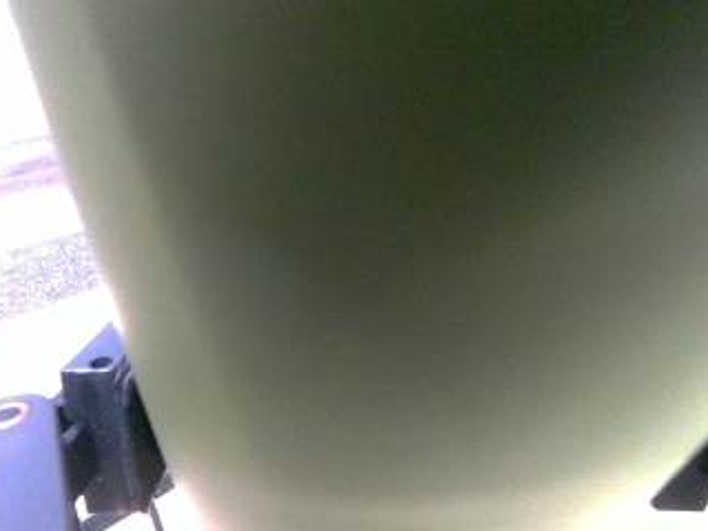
The spot at 7,284 or the spot at 67,304: which one is nearer the camera? Return JSON.
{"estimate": "spot at 67,304"}
Estimate the distance from the camera to the spot at 21,251. Report lengths in centimetres. Return JSON.
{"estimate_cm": 133.6}
How far into the scene is the spot at 16,297, counting from the camera (centimetres)? Return JSON.
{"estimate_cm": 119.7}
quick check: the spot at 58,341 or the spot at 29,262 closer to cam? Return JSON.
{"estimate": "spot at 58,341"}
What's the depth to the spot at 56,381 (centimetres)? Return JSON.
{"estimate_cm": 26.8}
Length of the straight line joining the spot at 16,297 and the spot at 58,341 (centimetres)? Return JSON.
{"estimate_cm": 113.9}
